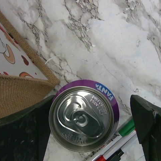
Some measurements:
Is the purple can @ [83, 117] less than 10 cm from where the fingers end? Yes
